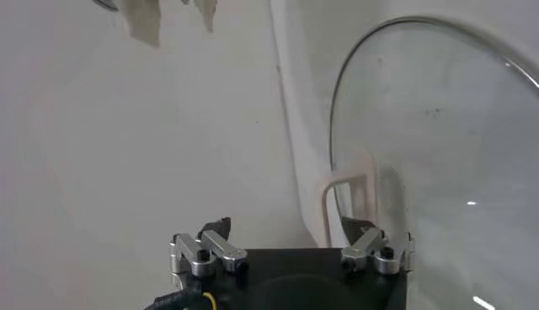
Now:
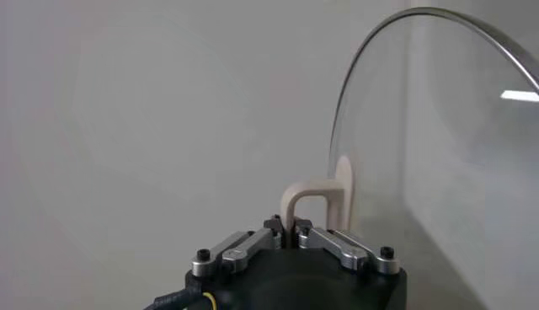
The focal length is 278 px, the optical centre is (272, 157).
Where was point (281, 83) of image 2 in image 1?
[166, 119]
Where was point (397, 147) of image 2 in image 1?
[290, 170]
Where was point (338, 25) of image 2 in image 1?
[214, 60]
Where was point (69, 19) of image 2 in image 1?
out of view
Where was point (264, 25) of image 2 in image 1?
[139, 63]
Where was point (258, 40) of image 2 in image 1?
[134, 77]
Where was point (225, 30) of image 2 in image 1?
[96, 70]
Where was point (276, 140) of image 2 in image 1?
[169, 177]
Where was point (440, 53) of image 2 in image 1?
[298, 82]
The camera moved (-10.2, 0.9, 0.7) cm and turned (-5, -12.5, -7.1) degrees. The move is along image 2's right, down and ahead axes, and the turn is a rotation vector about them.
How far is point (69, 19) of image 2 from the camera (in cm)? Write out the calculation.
In image 1: out of view, so can't triangulate
Depth ≈ 58.7 cm
